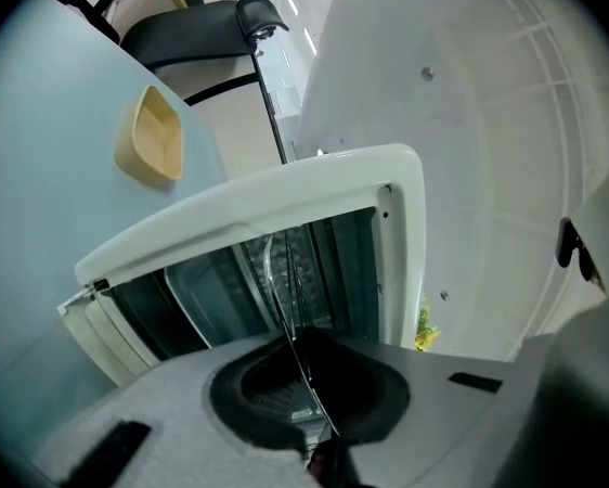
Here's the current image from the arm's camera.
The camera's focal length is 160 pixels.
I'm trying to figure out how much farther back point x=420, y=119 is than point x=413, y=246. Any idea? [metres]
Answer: 1.89
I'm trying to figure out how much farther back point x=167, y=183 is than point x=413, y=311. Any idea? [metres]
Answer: 0.14
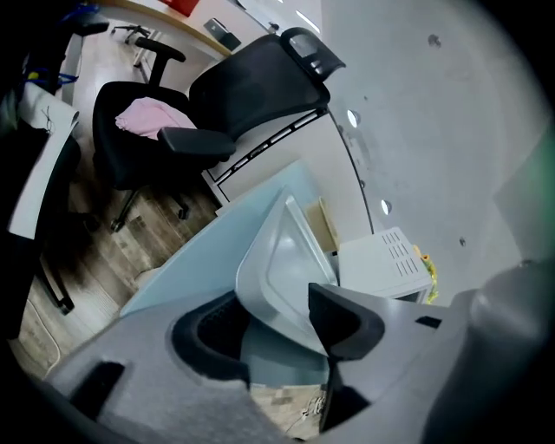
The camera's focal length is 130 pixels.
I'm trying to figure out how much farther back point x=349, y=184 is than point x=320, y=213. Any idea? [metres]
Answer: 0.35
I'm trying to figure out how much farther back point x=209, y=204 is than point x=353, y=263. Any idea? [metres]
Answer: 0.58
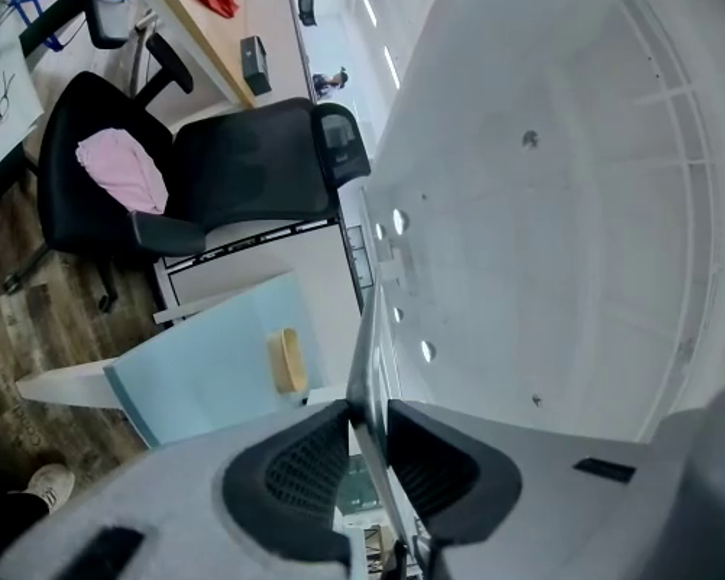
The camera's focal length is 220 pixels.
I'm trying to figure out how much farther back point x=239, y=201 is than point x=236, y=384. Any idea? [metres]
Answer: 0.31
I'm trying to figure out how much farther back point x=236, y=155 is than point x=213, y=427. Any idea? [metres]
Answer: 0.38
